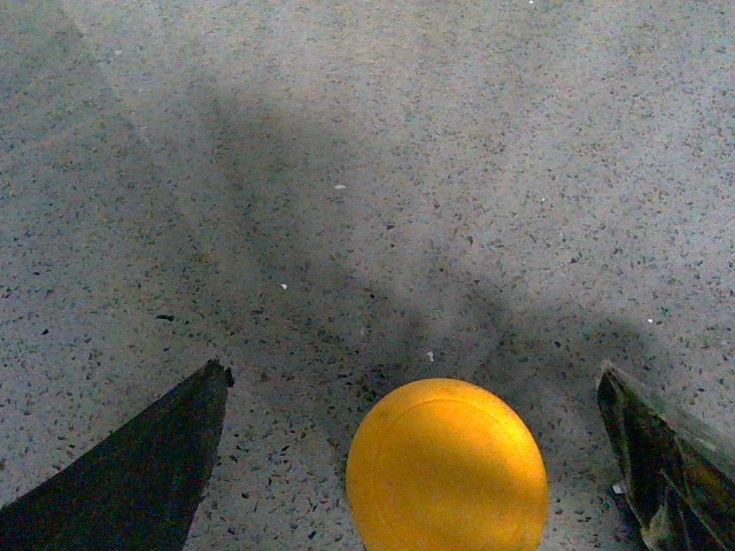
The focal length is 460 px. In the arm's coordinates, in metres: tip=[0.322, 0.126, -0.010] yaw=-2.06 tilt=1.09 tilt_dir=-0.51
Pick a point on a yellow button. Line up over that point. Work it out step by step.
Yellow button: pixel (448, 465)
Spot straight below the gripper: (407, 378)
Offset right in the picture ≈ 0.005 m
Offset up in the picture ≈ -0.020 m
Picture right, in the arm's axes = (cos(yaw), sin(yaw)) = (cos(-2.06), sin(-2.06)) = (-0.470, -0.883)
Picture up, in the arm's axes = (-sin(yaw), cos(yaw)) = (0.883, -0.470)
Move = offset right · picture right + offset up · picture up = 0.005 · (-0.470, -0.883) + (-0.020) · (0.883, -0.470) = (-0.020, 0.005) m
New position = tip + move = (0.322, 0.126) + (-0.020, 0.005) = (0.302, 0.131) m
Length of the move = √((-0.020)² + 0.005²) = 0.021 m
Lined up before moving (within 0.02 m)? 0.021 ≥ 0.02, so no
